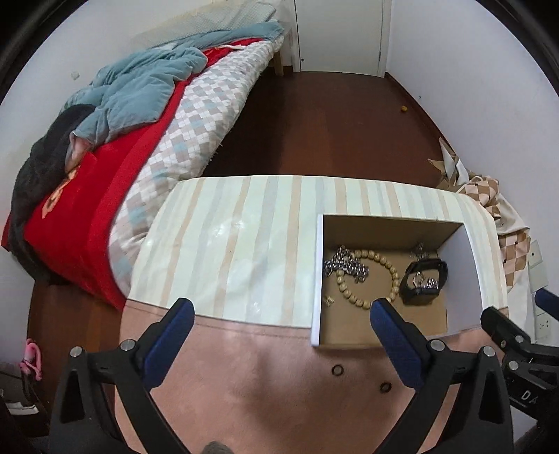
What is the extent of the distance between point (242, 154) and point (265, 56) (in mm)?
583

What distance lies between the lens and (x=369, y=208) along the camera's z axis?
0.926 feet

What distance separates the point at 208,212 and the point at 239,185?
0.064 meters

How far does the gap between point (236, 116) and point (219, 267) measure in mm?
466

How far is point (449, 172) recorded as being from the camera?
0.598 meters

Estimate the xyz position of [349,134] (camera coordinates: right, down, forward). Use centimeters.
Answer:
(37.8, -57.1, 106.3)

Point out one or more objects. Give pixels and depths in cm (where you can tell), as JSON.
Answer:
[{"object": "black watch", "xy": [423, 283]}, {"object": "striped table", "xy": [237, 236], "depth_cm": 28.0}, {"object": "pink mat", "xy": [245, 376], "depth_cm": 19.5}, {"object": "silver chain", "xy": [346, 266]}, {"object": "open cardboard box", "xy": [464, 265], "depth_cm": 17.7}, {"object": "bed", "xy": [147, 122], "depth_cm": 39.5}]

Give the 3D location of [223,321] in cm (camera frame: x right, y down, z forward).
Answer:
(-6.7, 9.8, 22.7)

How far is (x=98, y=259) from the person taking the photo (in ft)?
0.826

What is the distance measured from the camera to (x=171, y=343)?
7.6 centimetres

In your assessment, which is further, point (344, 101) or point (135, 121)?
point (344, 101)

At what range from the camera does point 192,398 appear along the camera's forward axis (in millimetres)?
181

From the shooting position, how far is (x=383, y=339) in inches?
3.45

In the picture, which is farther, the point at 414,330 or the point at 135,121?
the point at 135,121

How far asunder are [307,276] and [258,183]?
16.3 centimetres

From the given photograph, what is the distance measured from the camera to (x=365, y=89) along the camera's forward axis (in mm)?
1390

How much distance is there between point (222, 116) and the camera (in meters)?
0.471

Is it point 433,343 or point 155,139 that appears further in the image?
point 155,139
